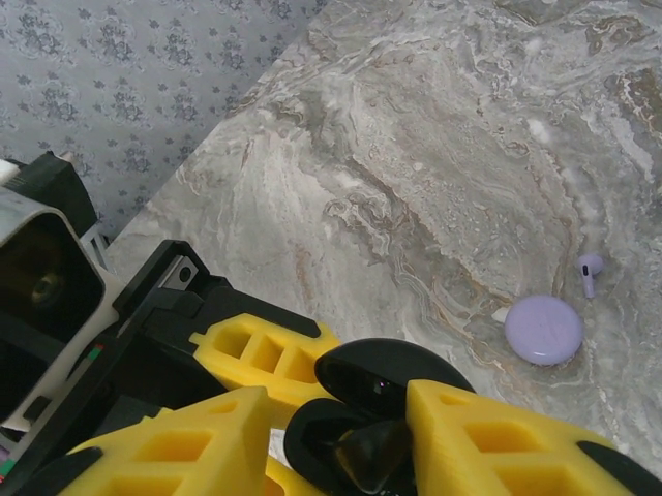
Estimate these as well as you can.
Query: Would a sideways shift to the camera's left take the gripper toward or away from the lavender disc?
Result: away from
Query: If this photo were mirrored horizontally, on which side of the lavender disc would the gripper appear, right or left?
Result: right
